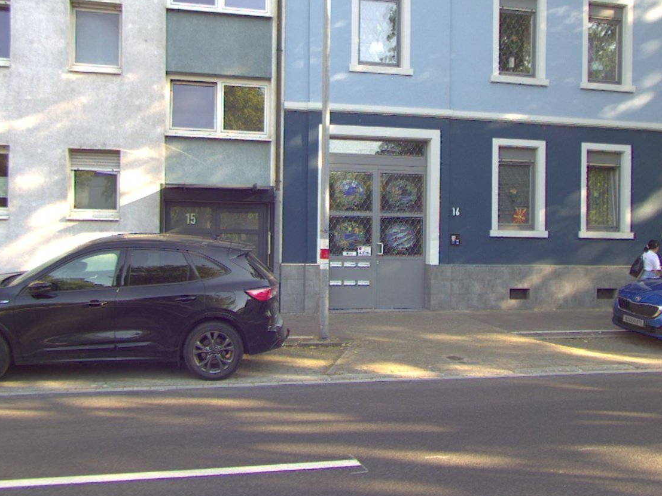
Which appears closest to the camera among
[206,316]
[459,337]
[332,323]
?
[206,316]

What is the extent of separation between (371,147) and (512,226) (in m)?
3.65

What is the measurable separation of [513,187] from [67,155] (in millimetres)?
9679

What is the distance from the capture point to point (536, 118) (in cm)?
1348

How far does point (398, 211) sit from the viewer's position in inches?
509

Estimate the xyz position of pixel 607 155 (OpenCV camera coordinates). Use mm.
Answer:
(6533, -2119, 14230)

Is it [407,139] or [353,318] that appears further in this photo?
[407,139]

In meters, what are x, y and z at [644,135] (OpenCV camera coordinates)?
(7.45, -2.58, 14.34)

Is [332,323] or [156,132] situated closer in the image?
[332,323]

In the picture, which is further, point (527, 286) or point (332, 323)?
point (527, 286)

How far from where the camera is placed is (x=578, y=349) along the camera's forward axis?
9077 mm

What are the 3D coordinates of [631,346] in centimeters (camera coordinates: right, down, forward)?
(474, 150, 960)

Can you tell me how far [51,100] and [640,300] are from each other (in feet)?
36.1

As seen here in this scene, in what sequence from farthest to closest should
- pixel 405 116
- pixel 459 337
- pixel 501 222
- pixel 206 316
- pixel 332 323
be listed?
pixel 501 222 > pixel 405 116 > pixel 332 323 > pixel 459 337 > pixel 206 316

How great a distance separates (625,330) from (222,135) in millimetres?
8252

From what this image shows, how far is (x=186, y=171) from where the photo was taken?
11639 millimetres

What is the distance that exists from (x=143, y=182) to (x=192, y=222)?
1.25 m

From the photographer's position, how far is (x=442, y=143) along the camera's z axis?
1291cm

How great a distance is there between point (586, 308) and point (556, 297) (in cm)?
77

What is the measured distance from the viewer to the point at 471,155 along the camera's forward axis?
13.2 meters

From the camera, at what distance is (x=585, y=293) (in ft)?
45.5

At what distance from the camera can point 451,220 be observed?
13067 millimetres

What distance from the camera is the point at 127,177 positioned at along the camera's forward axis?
11303 mm
